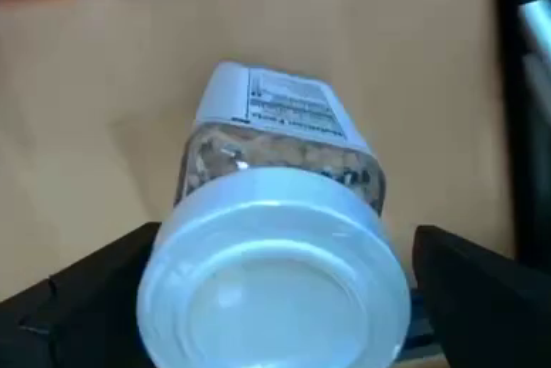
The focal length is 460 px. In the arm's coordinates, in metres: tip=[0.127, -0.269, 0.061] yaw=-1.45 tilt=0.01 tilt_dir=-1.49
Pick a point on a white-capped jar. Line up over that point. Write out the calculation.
White-capped jar: at (274, 293)
Where the gripper would land: (288, 243)
Offset right in the picture ≈ -0.005 m
Offset up in the picture ≈ 0.008 m (as if seen from straight overhead; perspective puts the point's pixel below the landing spot)
Picture right, in the arm's axes = (cos(yaw), sin(yaw)) = (cos(-1.45), sin(-1.45)) = (0.121, -0.993)
Picture up, in the arm's axes = (-sin(yaw), cos(yaw)) = (0.993, 0.121)
Move = offset right × picture right + offset up × picture up = -0.005 × (0.121, -0.993) + 0.008 × (0.993, 0.121) = (0.007, 0.006) m
Target = tip + move = (0.127, -0.269) + (0.007, 0.006) = (0.134, -0.263) m
Length of the move = √(0.007² + 0.006²) = 0.009 m
Lined up before the move (within 0.02 m)? 0.009 < 0.02, so yes
